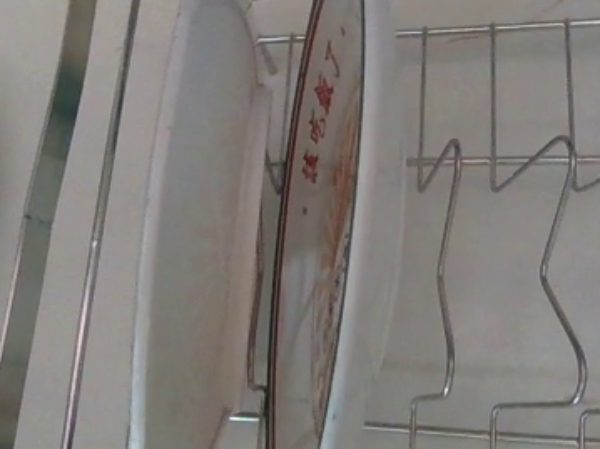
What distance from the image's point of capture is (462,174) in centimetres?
29.1

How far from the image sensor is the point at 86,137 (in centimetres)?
34.6

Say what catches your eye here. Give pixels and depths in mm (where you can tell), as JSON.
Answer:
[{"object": "white plate", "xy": [193, 219], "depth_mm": 132}, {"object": "red-lettered plate", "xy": [326, 236]}, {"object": "dish rack", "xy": [34, 321]}]

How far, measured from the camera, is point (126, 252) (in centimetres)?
32.3

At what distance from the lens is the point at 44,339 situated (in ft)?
1.05

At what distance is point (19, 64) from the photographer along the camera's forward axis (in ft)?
1.22

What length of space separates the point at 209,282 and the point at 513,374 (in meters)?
0.17

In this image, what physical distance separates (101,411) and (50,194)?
0.419 ft

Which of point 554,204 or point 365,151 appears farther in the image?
point 554,204

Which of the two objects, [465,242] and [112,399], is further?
[112,399]

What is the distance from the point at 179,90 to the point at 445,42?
21.4 cm

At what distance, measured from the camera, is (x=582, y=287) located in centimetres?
26.6

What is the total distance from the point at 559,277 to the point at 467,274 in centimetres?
3.7

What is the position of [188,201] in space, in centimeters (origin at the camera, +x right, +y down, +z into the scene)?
(-2.2, -0.4, 13.0)

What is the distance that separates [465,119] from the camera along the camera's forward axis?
11.74 inches

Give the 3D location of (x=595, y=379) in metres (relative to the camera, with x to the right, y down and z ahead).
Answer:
(0.118, 0.062, 0.255)

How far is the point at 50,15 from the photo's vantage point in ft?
1.23

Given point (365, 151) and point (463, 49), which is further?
point (463, 49)
